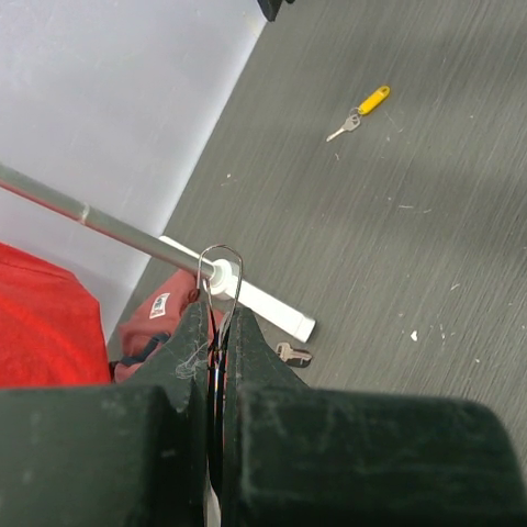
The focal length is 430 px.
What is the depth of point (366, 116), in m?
0.585
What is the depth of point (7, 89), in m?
0.629
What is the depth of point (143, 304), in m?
0.732
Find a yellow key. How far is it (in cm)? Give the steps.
Location: (372, 101)
Edges: (359, 114), (388, 86)
Size in pixels = √((388 - 359)² + (114 - 86)²) = 40 px
True size ≈ 5.1 cm
Depth = focal length · true size / size in pixels = 430 · 5.1 / 40 = 54.8 cm
